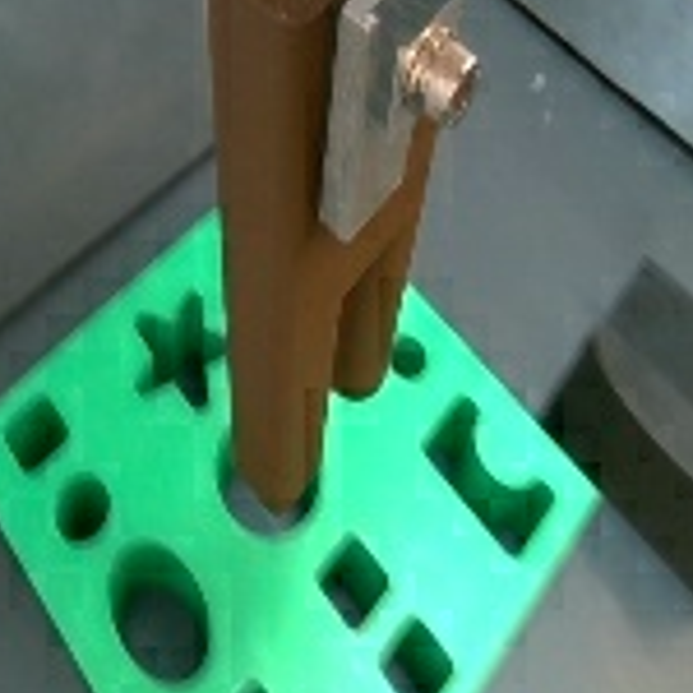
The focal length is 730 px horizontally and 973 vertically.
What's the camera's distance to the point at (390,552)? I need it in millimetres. 357 millimetres
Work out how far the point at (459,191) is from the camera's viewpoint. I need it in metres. 0.526 metres
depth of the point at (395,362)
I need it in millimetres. 425 millimetres
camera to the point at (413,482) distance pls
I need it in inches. 14.7 inches
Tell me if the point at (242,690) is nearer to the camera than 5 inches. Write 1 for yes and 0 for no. 0
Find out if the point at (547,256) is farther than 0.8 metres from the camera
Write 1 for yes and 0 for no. 0
